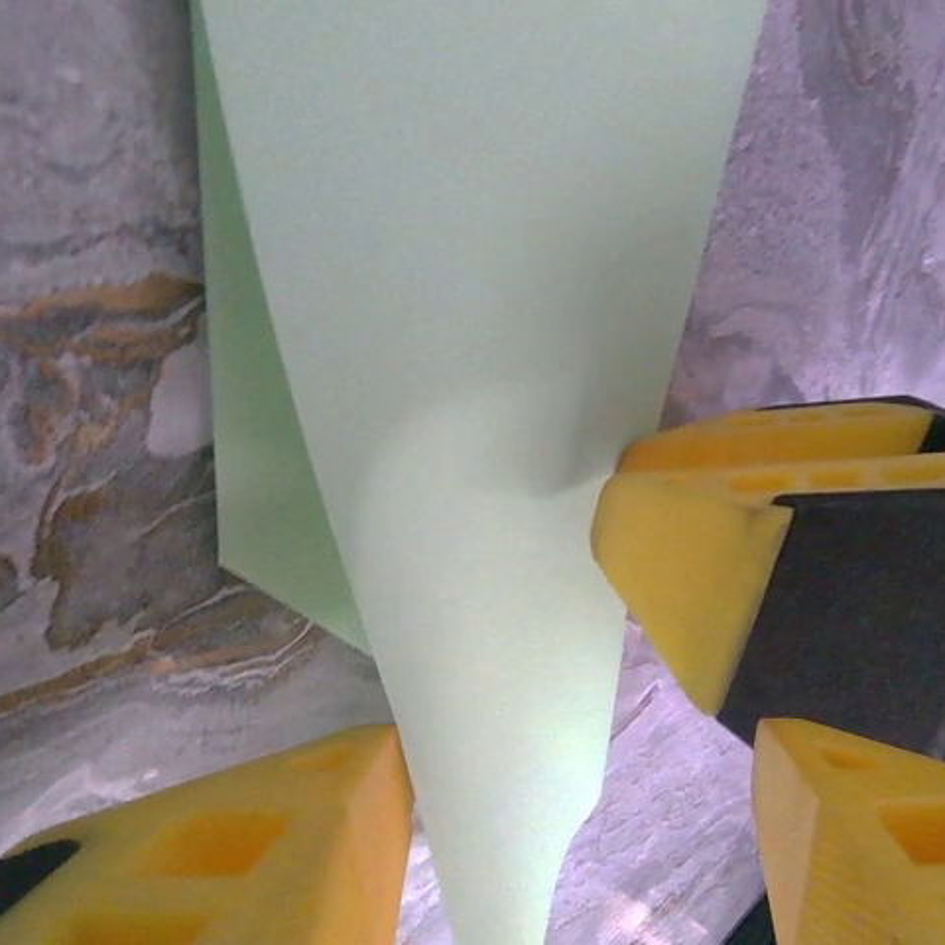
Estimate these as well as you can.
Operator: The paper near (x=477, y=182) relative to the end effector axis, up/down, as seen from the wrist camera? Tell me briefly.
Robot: 6.2 centimeters up.
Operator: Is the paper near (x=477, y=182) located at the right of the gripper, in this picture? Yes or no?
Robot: no
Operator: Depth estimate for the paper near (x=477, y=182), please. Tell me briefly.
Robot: 10.7 centimeters or so.
